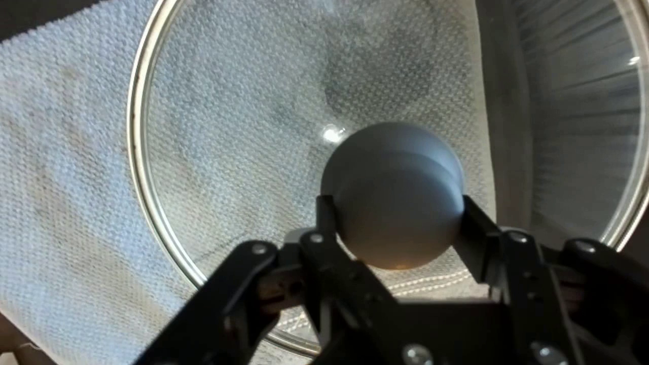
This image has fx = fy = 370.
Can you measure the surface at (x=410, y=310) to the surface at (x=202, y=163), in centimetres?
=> 21.9 cm
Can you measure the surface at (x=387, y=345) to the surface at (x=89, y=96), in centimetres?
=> 25.9 cm
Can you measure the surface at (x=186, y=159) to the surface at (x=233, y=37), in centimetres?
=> 9.3 cm
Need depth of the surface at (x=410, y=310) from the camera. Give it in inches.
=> 3.6 in
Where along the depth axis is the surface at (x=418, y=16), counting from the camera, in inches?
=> 9.3 in
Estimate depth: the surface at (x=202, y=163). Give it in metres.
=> 0.273 m
